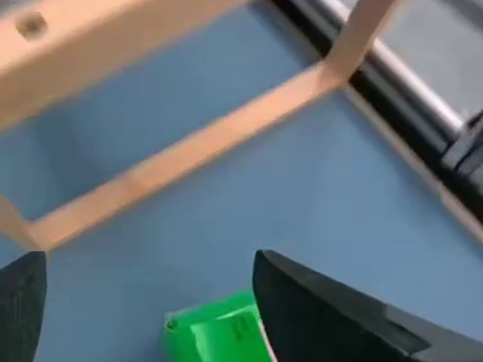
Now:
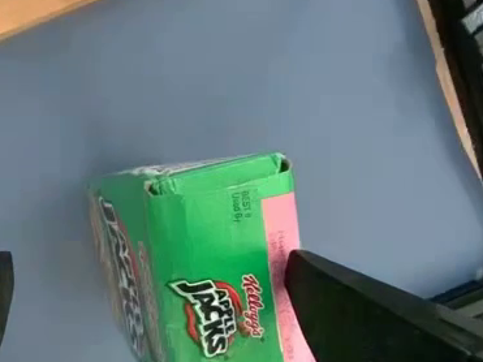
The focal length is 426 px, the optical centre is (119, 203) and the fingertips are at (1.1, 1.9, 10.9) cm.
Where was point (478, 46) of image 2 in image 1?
[465, 175]
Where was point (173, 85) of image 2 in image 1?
[223, 244]
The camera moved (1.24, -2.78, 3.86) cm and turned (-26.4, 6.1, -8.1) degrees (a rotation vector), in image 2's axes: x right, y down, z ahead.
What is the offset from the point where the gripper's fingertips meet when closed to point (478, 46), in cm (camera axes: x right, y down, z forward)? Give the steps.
In image 1: (465, 175)
Lens distortion: small
With the camera's turn undone = (465, 175) rotated by (26.4, -6.1, 8.1) degrees = (444, 20)
Shift in x = 444 - 478 = -34 px
Pixels from centre = 444 - 119 = 325 px
Depth = (focal length * move right - pixels from centre * move ahead) / shift = (426 * 1.24 - 325 * 3.86) / (-34) = (528.24 - 1254.5) / (-34) = -726.26 / (-34) = 21.4 cm
Right of the camera ≈ 18.4 cm
Down from the camera ≈ -8.0 cm
Offset = (right, down, depth) - fingertips = (18.4, -8.0, 21.4) - (1.1, 1.9, 10.9) = (17.3, -9.9, 10.5) cm
If I closed now, would that point be between the fingertips? no
